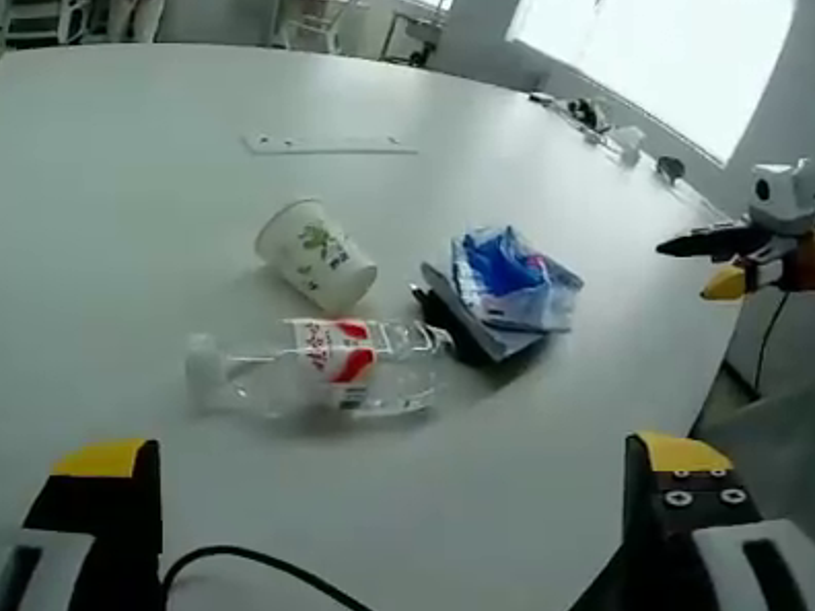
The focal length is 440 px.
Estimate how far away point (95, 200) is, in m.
0.359
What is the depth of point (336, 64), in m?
1.057
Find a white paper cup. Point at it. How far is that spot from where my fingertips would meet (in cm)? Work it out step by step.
Where the fingertips would meet: at (383, 420), depth ~ 12.4 cm
White paper cup: at (303, 241), depth ~ 33.0 cm
Forward = object depth - fingertip depth = 33.0 - 12.4 = 20.6 cm
Right of the fingertips ~ -6.6 cm
Down from the fingertips ~ -5.9 cm
Total distance = sqrt(forward**2 + right**2 + down**2) = sqrt(20.6**2 + (-6.6)**2 + (-5.9)**2) = 22.4 cm
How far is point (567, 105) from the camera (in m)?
1.778
